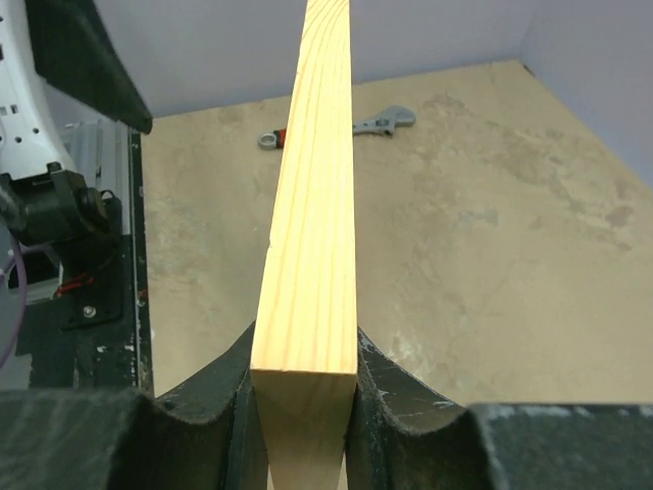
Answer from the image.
- sensor-to-pixel <531, 140> distance (m): 0.705
- pixel <425, 244> camera range (m): 0.574
- pixel <371, 299> compared to pixel <201, 89>, nearer: pixel <371, 299>
- spatial distance pixel <201, 89> to pixel <495, 395> (m): 0.630
- depth reading for pixel <240, 201> (m): 0.619
- pixel <219, 204> distance from viewpoint (m): 0.615
